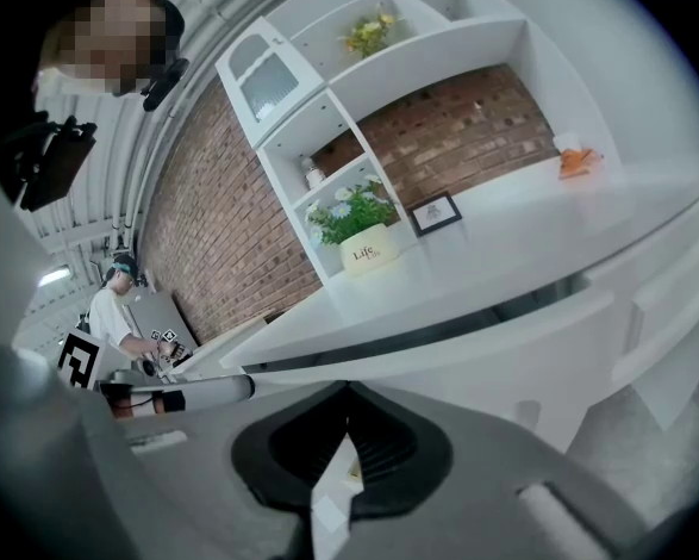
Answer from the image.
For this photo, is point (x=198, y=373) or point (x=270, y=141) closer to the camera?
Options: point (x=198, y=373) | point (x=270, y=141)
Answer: point (x=270, y=141)
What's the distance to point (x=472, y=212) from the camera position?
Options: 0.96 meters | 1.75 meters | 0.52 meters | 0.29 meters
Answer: 0.52 meters
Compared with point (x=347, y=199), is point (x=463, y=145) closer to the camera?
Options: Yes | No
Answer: No
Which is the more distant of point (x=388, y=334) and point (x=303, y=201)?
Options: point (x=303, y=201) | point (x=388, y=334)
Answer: point (x=303, y=201)
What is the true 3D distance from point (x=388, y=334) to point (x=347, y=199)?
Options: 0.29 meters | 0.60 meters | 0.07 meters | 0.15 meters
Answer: 0.29 meters
